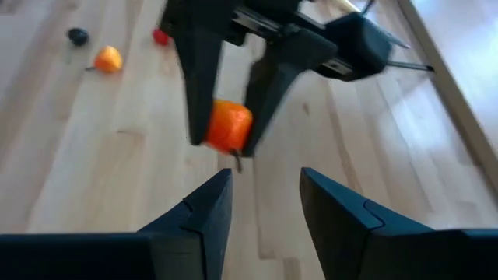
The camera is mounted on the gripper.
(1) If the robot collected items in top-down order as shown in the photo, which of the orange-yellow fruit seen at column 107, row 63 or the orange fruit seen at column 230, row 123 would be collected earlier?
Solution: the orange-yellow fruit
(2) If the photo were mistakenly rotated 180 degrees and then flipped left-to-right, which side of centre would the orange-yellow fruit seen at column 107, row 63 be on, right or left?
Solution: left
